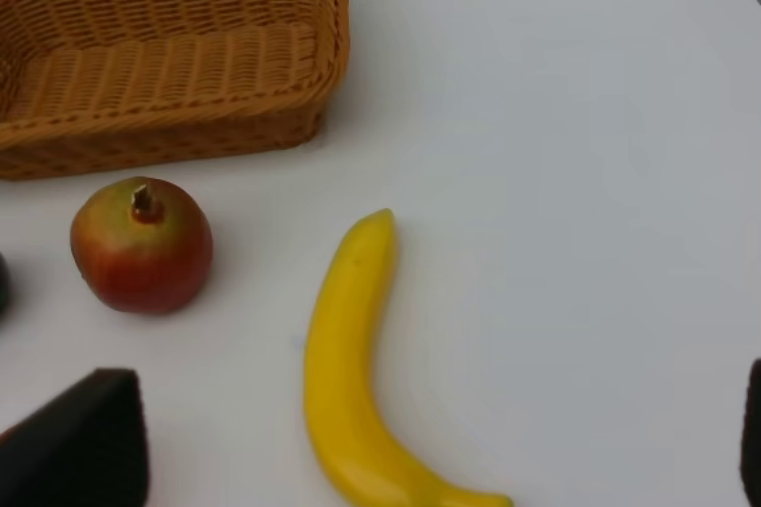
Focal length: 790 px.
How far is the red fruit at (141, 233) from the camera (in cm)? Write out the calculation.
Actual size ≈ 7.1 cm
Opposite edges: (141, 178), (141, 311)
Size in the image = 311 - 178 = 133 px
Distance = focal length × actual size / size in the image = 790 × 7.1 / 133 = 42.2 cm
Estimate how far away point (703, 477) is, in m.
0.361
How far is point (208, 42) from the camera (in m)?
0.630
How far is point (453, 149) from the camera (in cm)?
52.1
